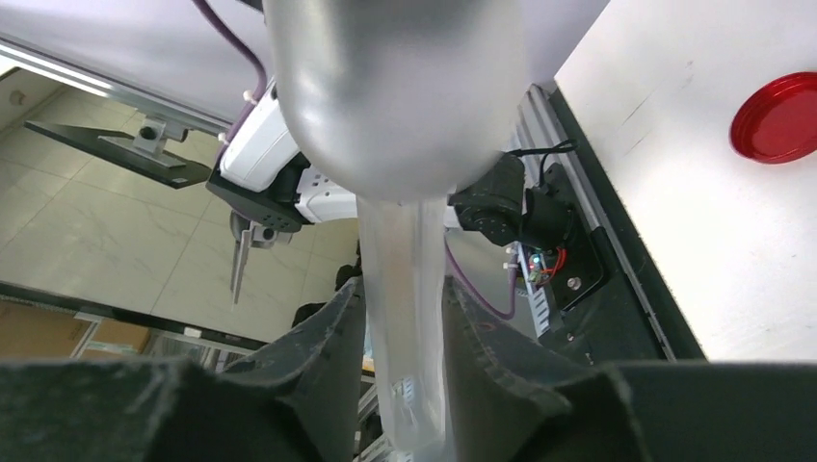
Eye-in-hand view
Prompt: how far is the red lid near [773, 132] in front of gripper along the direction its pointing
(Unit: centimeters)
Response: Approximately 16.8 centimeters.

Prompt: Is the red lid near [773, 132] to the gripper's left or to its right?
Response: Right.

